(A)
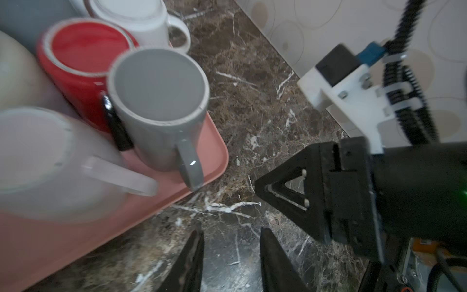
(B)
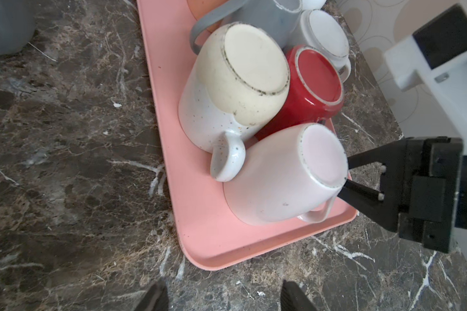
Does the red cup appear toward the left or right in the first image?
left

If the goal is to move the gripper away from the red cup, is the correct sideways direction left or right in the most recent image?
left

